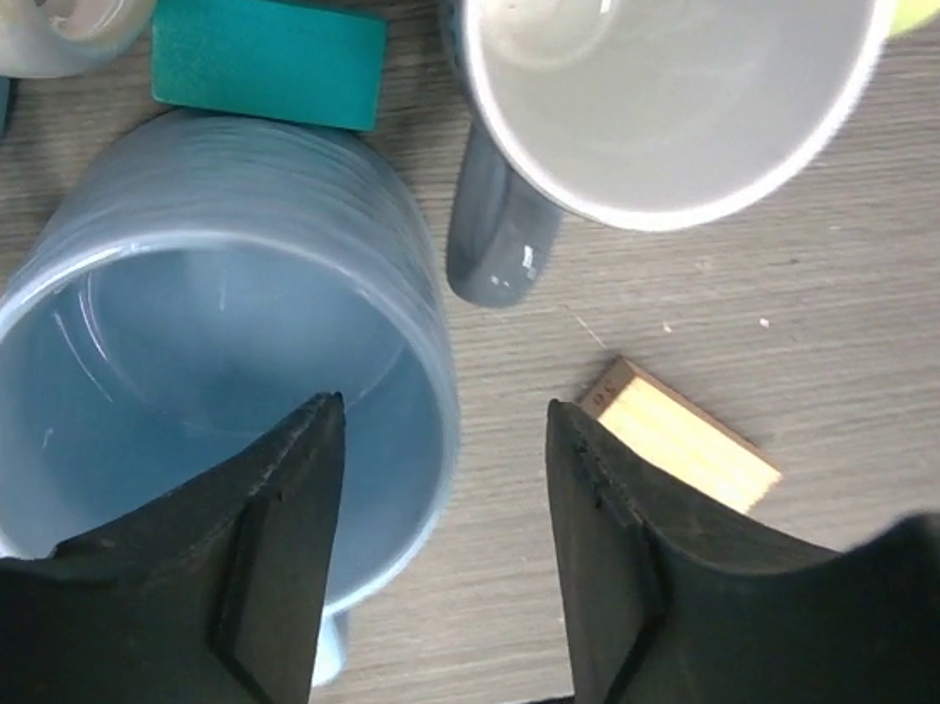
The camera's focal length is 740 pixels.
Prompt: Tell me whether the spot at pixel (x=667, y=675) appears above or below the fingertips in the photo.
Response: Below

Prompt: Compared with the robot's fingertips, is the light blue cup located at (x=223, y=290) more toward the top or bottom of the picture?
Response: Top

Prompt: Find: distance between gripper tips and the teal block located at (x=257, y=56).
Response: 8.8 centimetres

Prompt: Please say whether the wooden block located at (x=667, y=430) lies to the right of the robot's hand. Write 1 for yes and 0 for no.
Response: 1

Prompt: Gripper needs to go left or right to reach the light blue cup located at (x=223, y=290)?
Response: Left

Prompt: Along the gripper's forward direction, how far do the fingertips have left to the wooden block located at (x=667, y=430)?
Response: 4.5 centimetres

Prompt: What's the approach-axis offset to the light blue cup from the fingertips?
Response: 5.7 centimetres

